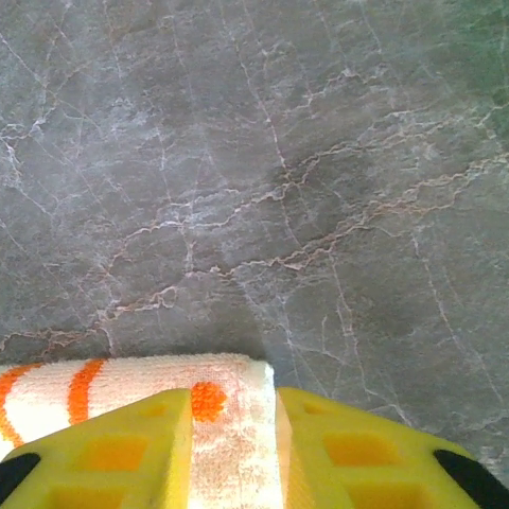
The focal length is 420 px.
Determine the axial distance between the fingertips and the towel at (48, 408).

18 millimeters

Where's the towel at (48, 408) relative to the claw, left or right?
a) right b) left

b

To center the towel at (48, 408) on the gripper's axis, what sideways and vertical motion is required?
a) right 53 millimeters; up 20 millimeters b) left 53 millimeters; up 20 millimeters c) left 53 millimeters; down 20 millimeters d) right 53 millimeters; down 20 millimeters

c

